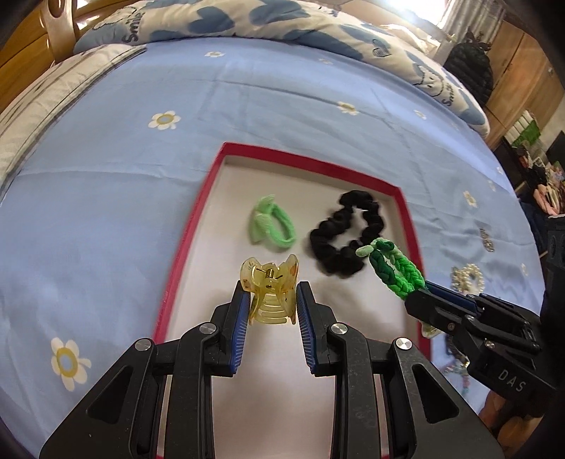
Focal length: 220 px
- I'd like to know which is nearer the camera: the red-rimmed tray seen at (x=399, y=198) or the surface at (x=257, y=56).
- the red-rimmed tray seen at (x=399, y=198)
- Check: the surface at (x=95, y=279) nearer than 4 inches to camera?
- no
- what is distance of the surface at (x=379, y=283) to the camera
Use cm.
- about 19.0 centimeters
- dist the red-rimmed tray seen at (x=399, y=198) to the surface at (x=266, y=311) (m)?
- about 0.209 meters
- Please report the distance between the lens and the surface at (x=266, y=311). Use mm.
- about 114 millimeters
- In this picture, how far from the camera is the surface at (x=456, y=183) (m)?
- about 0.334 meters
